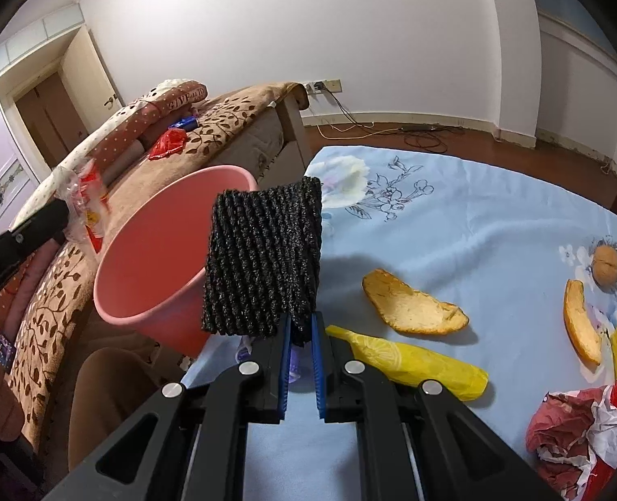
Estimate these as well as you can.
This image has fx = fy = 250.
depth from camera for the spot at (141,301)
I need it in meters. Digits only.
0.274
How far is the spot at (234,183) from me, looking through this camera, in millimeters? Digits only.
276
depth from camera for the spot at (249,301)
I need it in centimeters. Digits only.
12.3
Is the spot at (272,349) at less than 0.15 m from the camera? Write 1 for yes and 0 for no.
1
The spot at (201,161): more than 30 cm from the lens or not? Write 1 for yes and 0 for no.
1
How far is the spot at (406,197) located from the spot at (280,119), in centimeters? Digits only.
70.4
